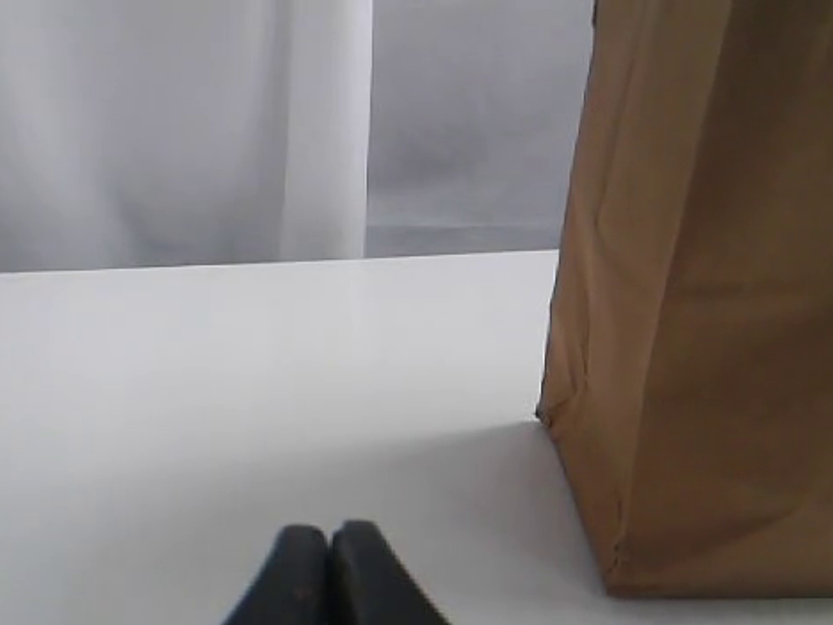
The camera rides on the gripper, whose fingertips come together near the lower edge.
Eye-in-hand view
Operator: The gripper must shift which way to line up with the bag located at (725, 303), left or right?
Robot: Right
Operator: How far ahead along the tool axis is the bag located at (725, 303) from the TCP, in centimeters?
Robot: 18.0 cm
